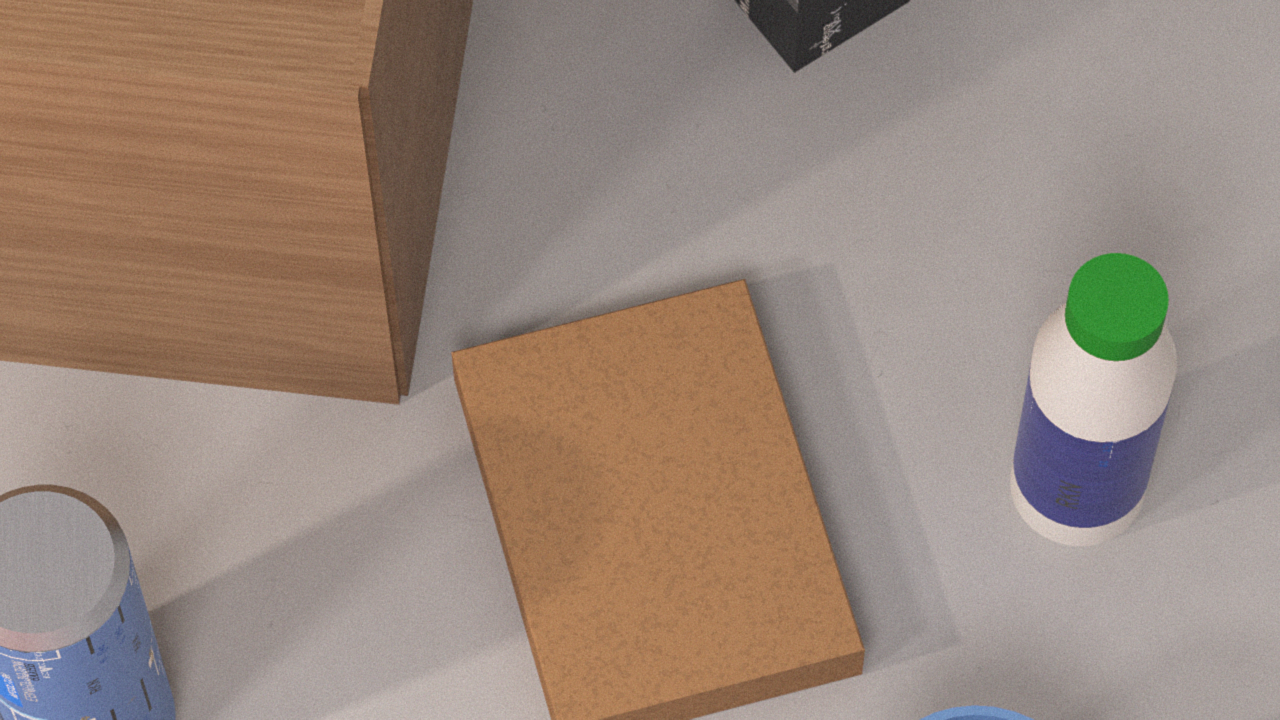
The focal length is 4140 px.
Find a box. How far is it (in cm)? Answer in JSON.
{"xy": [657, 511], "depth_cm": 133.3}
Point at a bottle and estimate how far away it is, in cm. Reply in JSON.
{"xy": [1095, 403], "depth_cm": 126.1}
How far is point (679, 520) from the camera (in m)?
1.33
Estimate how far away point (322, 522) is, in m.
1.36
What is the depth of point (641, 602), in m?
1.32
